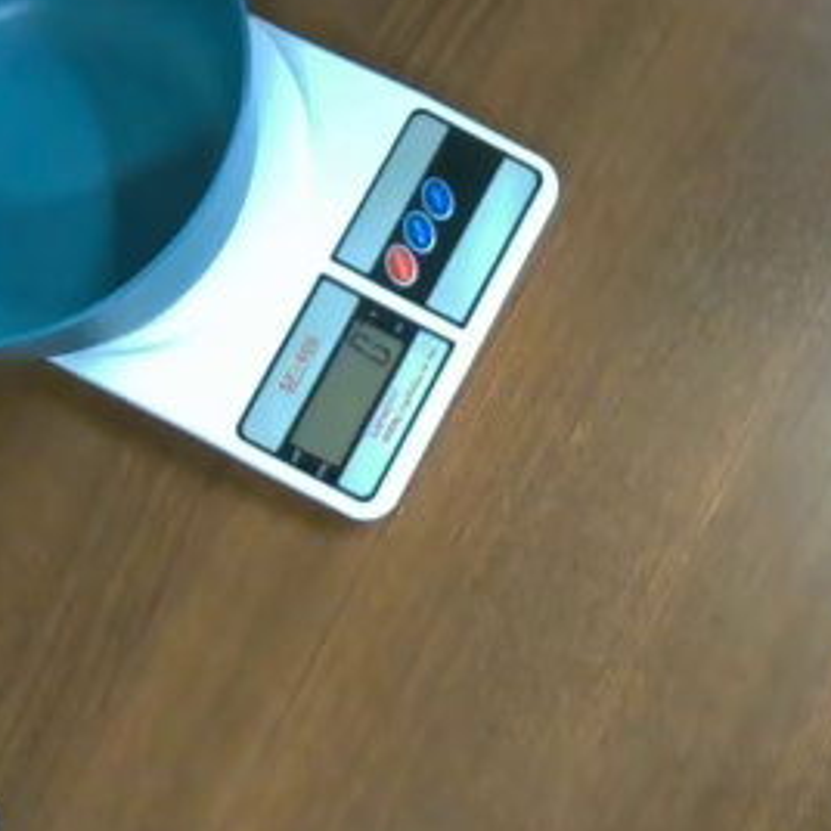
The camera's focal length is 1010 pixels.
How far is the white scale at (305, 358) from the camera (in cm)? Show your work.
Physical size ≈ 15.2 cm
Edges: (219, 448), (411, 90)
Size in pixels = √((411 - 219)² + (448 - 90)²) = 406 px
Distance from the camera = focal length · physical size / size in pixels = 1010 · 15.2 / 406 = 37.8 cm
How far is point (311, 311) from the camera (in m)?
0.37
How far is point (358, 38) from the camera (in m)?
0.41
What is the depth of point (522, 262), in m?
0.38
